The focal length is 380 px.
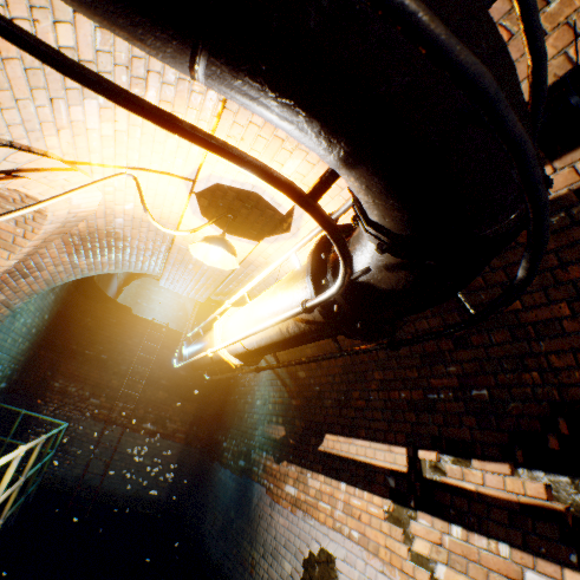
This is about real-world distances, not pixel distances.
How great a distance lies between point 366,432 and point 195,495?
6729 mm

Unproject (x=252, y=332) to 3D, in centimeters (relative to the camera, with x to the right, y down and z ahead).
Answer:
(-25, 27, 244)

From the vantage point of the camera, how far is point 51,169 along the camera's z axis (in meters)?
2.77

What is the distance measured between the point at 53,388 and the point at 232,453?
4.70m

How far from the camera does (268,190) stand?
120 inches

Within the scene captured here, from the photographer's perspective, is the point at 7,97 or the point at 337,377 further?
the point at 337,377

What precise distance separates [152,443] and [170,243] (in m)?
6.80

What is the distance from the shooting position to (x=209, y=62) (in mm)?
728

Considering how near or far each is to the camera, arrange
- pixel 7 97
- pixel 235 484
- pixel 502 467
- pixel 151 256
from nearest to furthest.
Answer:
pixel 7 97
pixel 502 467
pixel 151 256
pixel 235 484

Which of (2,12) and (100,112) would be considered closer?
(2,12)

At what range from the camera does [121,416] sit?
944 cm

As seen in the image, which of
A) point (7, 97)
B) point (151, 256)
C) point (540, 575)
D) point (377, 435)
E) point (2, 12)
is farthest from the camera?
point (151, 256)

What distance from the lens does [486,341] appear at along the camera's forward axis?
8.75 ft

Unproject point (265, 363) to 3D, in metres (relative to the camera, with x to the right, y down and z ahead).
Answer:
(-0.42, 1.21, 6.36)

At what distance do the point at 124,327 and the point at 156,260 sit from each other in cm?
533

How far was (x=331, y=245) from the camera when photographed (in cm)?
185

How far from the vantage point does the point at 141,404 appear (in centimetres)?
969

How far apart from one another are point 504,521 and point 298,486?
296 centimetres

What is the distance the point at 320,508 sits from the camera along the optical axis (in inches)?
173

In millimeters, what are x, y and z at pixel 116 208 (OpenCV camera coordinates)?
(-1814, -855, 3824)

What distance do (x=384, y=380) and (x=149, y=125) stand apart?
3012 millimetres

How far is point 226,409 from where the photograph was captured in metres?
9.55

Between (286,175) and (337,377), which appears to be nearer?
(286,175)
